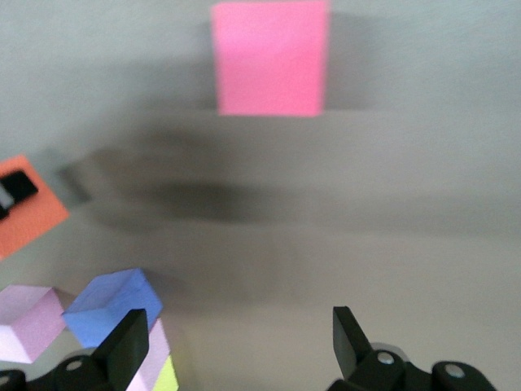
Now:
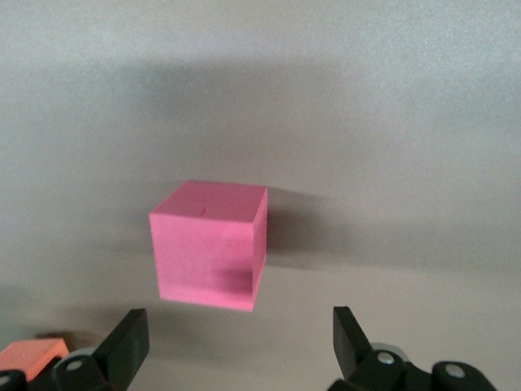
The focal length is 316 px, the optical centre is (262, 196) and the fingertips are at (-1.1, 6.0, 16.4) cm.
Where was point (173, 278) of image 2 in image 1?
[239, 84]
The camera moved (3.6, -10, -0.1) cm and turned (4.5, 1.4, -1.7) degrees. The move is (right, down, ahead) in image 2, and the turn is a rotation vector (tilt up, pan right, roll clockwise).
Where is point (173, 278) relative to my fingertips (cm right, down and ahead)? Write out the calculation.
Same point in image 1: (239, 84)
Lens distortion: small
Without the rotation = (239, 84) rotated by (-4.5, -1.4, 1.7) degrees = (235, 110)
Parallax in y = 110 − 278 = -168 px
Pixels from centre = 110 − 196 = -86 px
Depth = (focal length × move down − pixels from centre × move ahead) / parallax = (316 × (-10) − (-86) × (-0.1)) / (-168) = (-3160 − 8.6) / (-168) = -3168.6 / (-168) = 18.9 cm
Right of the camera = (x − centre x) × depth / focal length = (173 − 262) × 18.9 / 316 = -5.3 cm
Down from the camera = (y − centre y) × depth / focal length = (278 − 196) × 18.9 / 316 = 4.9 cm
From the fingertips = (right, down, depth) − fingertips = (-5.3, 4.9, 18.9) − (-1.1, 6.0, 16.4) = (-4.2, -1.1, 2.5) cm
Between the fingers? no
